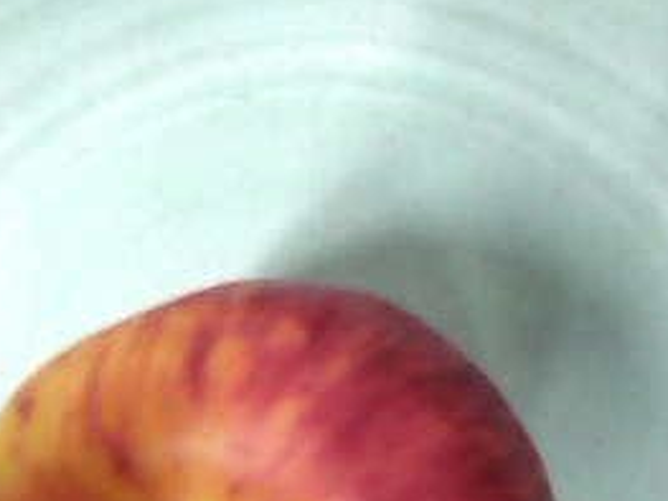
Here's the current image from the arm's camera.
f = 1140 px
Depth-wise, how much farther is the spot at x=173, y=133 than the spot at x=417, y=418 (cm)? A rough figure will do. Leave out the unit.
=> 6
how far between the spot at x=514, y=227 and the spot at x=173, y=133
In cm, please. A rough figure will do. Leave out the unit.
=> 6
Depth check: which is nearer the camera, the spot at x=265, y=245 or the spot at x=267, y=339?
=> spot at x=267, y=339
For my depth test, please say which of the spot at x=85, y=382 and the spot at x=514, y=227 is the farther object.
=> spot at x=514, y=227
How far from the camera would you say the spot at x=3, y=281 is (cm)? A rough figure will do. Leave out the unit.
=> 19
